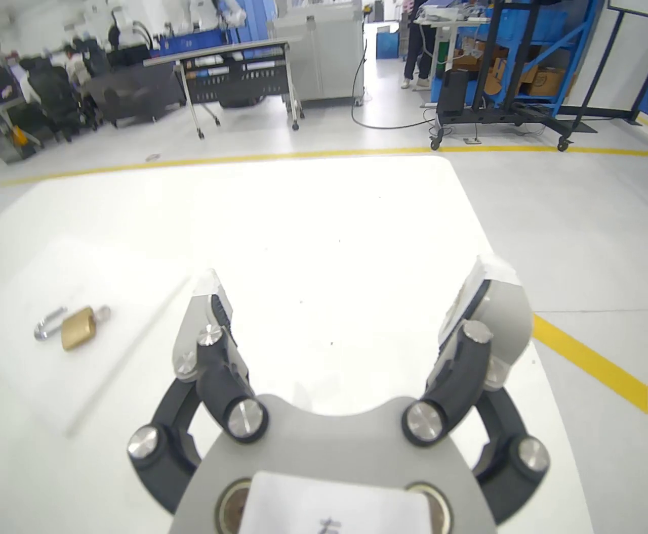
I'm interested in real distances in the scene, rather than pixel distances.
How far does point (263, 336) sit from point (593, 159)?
2.61m

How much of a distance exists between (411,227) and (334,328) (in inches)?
7.10

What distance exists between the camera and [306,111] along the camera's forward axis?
10.125 ft

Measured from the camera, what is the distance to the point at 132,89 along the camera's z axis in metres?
3.15

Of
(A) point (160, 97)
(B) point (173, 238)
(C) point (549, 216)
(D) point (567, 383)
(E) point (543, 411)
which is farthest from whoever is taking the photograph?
(A) point (160, 97)

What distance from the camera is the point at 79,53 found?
3.04 metres

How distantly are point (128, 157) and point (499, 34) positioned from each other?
3.90 meters

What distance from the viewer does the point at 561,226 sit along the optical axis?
1216mm

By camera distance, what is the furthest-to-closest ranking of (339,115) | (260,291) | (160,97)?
(160,97)
(339,115)
(260,291)

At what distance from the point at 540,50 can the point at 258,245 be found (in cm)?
313.2

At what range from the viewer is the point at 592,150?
1.78m

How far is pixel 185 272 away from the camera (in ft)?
1.03

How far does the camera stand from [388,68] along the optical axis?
15.065 ft

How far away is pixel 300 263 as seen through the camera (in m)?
0.31

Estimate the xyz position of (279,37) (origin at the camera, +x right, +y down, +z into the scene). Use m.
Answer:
(-0.523, -2.317, 2.562)

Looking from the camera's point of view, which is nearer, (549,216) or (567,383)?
(567,383)

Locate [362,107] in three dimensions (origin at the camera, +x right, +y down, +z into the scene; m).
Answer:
(0.436, -1.749, 2.957)

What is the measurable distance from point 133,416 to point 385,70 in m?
5.69

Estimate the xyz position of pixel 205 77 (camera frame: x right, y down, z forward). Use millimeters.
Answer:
(-1286, -1835, 2483)

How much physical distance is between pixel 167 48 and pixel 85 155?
67.89 inches

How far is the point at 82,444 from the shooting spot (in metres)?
0.19

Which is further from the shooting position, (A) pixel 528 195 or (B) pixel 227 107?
(B) pixel 227 107

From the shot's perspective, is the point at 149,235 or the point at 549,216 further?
the point at 549,216
